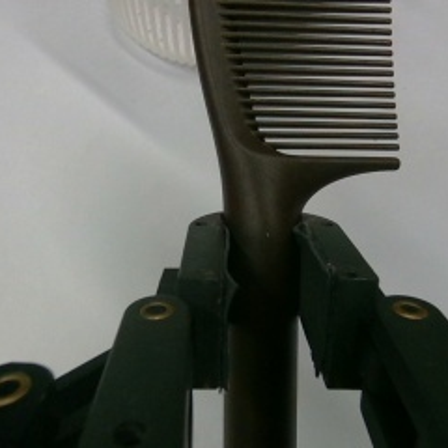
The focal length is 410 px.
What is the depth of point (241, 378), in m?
0.085
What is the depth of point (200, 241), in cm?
8.4
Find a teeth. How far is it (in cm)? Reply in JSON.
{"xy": [308, 51], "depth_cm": 8.3}
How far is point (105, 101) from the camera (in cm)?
23.8
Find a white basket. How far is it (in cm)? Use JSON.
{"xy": [154, 19], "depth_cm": 22.2}
